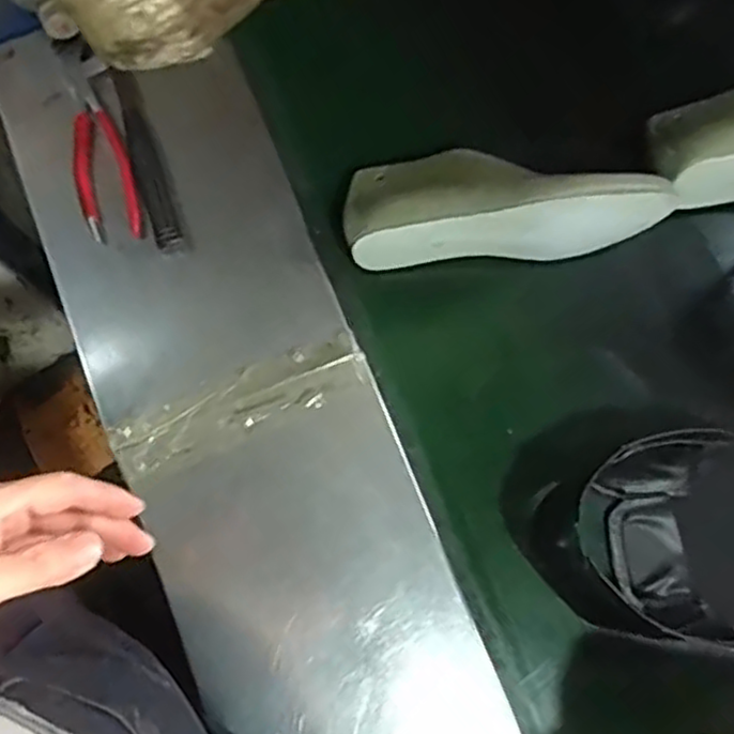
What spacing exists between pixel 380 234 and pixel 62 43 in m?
0.341

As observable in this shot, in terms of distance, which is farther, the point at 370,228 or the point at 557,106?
the point at 557,106

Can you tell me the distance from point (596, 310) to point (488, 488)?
7.49 inches

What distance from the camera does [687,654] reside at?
24.57 inches

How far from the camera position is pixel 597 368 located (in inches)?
27.03

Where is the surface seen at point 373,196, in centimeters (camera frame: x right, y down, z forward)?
(0.6, -14.9, 66.2)

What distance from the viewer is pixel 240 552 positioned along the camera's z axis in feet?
2.047

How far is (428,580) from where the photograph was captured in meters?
0.610

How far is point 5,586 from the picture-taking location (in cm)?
35.6

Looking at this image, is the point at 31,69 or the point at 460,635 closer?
the point at 460,635

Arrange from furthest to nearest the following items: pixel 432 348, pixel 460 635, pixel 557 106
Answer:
pixel 557 106 > pixel 432 348 > pixel 460 635

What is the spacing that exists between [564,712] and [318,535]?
25.3 centimetres

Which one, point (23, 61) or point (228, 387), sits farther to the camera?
point (23, 61)

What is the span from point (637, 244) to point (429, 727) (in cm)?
45.5

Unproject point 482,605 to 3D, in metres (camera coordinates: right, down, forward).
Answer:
(0.097, 0.202, 0.643)

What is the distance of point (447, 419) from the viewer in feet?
2.195

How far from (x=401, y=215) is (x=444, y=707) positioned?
39.6 cm

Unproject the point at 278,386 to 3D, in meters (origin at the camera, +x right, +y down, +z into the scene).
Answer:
(-0.075, 0.017, 0.642)

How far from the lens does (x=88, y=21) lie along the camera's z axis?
0.277 metres

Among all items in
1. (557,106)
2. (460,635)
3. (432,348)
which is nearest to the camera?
(460,635)

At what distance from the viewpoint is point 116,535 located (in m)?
0.430

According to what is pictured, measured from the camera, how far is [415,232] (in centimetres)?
64.0

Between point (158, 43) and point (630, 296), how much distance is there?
20.30 inches
